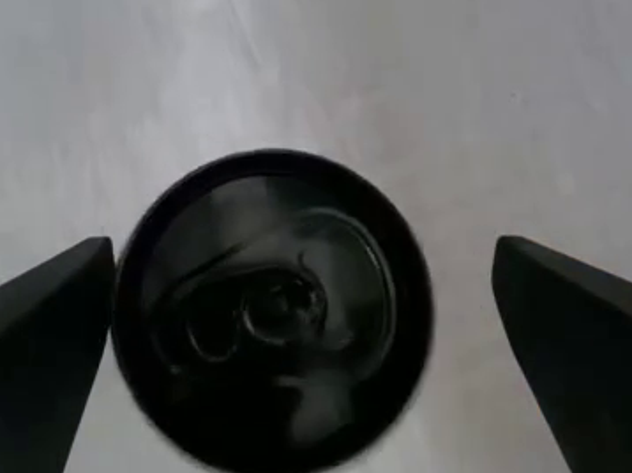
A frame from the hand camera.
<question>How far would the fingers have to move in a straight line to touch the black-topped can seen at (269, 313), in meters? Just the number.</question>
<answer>0.011</answer>
